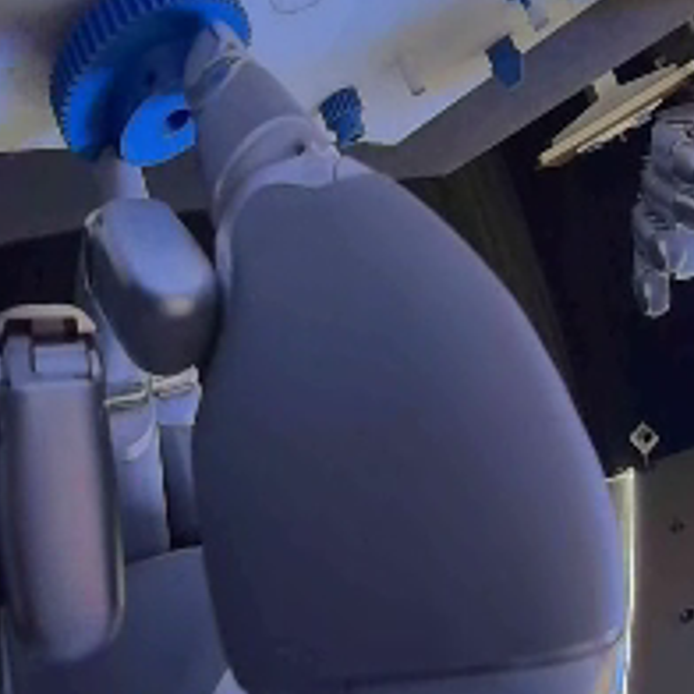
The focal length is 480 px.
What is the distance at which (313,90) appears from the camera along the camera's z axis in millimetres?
203

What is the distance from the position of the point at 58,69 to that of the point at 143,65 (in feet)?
0.07

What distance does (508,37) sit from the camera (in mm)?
257

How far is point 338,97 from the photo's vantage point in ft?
0.72

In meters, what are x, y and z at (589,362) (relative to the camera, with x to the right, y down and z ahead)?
(1.400, 0.102, 2.632)

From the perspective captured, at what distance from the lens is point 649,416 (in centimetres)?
266.0

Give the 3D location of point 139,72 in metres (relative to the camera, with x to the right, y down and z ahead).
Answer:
(-0.050, -0.054, 0.101)

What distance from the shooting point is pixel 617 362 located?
262.9 cm

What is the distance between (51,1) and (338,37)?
0.373 ft

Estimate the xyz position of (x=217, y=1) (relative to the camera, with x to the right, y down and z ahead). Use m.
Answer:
(-0.029, -0.067, 0.100)

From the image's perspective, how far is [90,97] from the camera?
0.325 feet

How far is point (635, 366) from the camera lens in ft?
8.61

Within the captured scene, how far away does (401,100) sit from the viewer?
0.928 feet

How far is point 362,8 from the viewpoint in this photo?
15.9 centimetres
